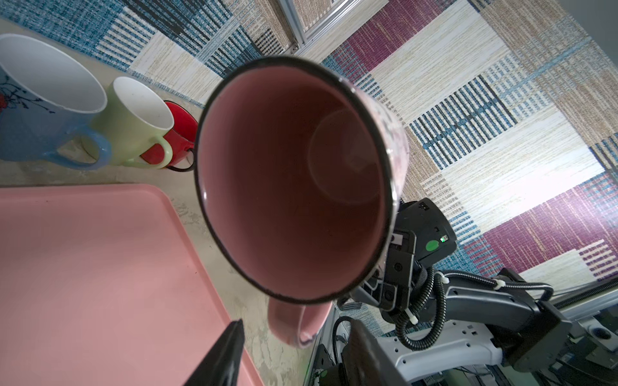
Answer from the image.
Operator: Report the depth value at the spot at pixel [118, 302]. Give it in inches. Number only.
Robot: 9.6
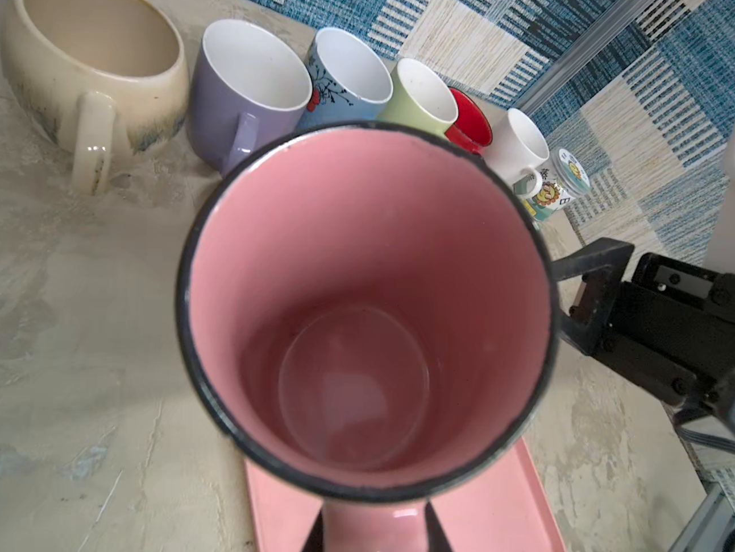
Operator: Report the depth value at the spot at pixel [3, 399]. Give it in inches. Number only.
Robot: 8.2
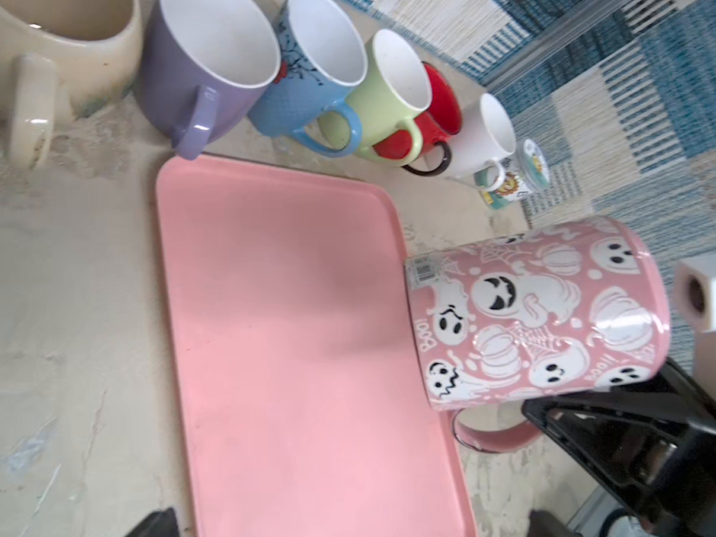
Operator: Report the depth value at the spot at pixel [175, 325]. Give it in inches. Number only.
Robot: 10.6
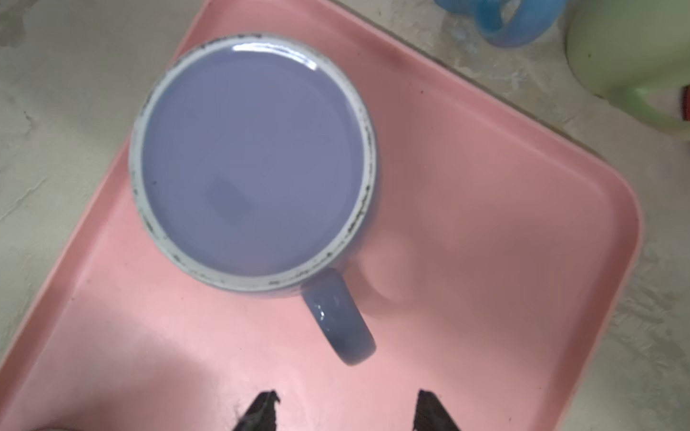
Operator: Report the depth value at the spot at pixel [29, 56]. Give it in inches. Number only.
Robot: 7.5
